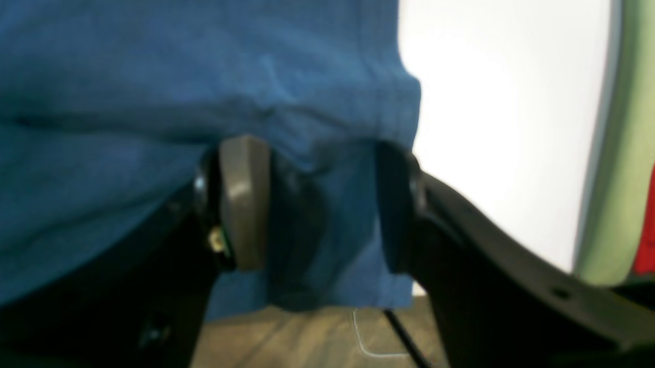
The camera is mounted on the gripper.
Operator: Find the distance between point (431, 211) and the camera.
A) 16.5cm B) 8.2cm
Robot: B
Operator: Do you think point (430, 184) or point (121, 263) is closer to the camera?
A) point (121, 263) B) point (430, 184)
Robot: A
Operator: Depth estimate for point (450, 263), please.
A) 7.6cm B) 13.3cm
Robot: A
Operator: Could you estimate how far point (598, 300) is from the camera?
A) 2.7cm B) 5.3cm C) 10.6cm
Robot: B
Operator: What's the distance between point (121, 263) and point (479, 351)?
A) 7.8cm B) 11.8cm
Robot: A
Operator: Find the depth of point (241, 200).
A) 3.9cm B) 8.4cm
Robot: B
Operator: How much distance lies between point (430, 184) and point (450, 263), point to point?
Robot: 2.3cm
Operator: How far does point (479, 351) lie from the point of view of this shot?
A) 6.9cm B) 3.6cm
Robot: A
